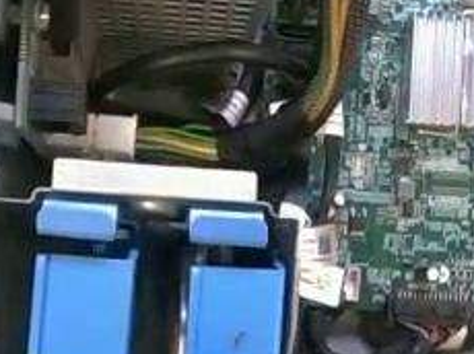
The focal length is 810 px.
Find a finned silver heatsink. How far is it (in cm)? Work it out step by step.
Location: (466, 58)
Opposite edges: (464, 125), (467, 14)
Apparent span = √((467 − 464)² + (125 − 14)²) = 111 px
Actual span ≈ 4.3 cm
Depth = focal length × actual span / apparent span = 810 × 4.3 / 111 = 31.4 cm
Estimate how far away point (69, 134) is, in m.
0.20
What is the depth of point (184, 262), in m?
0.20
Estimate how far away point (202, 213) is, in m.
0.18
